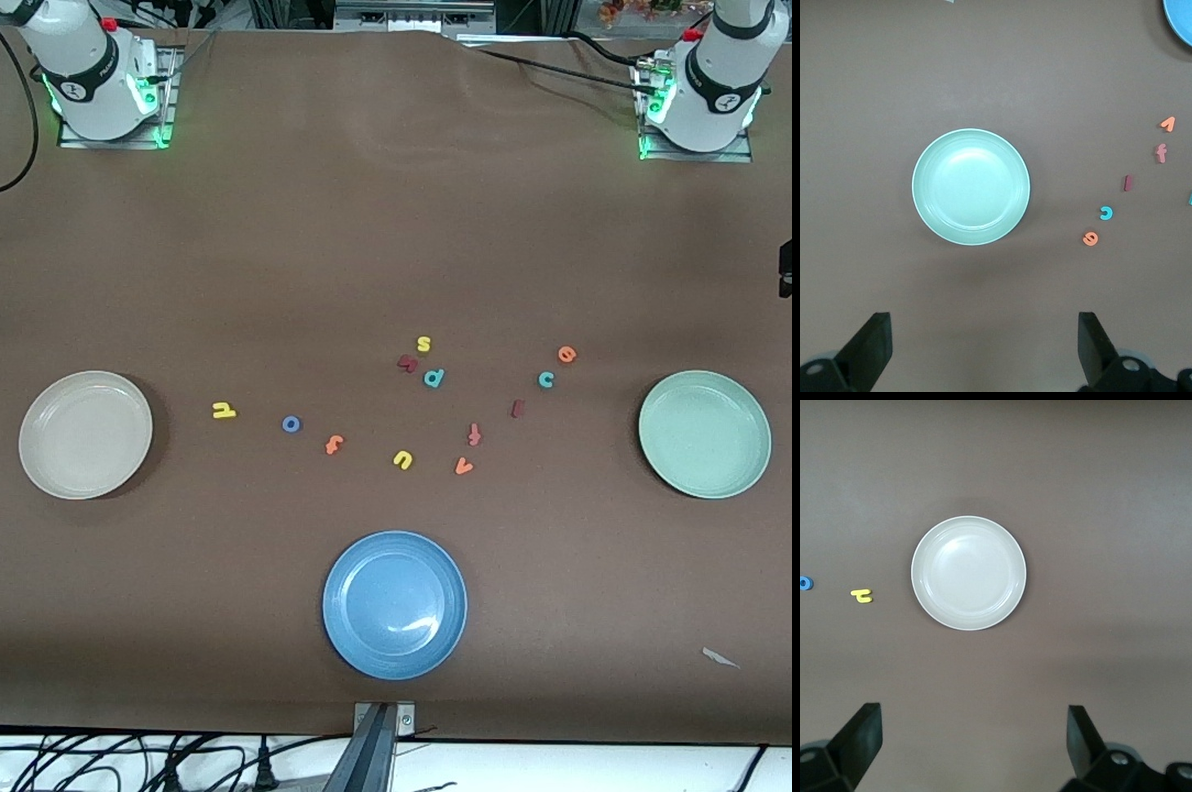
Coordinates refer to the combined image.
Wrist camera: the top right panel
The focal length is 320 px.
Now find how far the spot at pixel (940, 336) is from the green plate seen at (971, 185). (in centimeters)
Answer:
29.5 cm
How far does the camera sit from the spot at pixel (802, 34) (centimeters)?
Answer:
51.9 cm
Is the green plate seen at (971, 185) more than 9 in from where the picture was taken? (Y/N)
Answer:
Y
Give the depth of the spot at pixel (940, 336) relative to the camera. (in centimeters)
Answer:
59.7 cm
